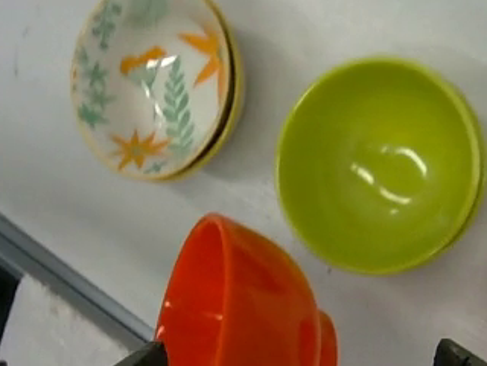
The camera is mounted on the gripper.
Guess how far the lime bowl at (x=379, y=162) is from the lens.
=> Close to 34.2 centimetres.
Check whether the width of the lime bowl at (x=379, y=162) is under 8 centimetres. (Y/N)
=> N.
